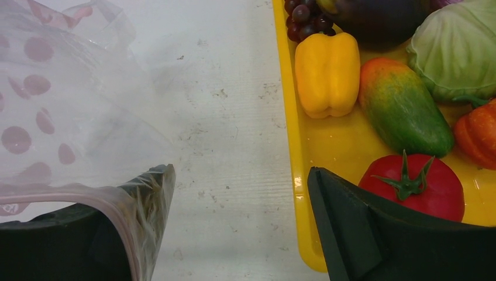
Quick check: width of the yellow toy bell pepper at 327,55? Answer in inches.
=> Approximately 2.5 in
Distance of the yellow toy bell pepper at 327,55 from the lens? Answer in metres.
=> Approximately 0.249 m
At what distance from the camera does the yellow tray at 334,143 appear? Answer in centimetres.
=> Approximately 28.8 cm
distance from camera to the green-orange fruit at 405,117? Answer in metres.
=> Approximately 0.227 m
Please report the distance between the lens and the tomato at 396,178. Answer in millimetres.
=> Approximately 209 mm
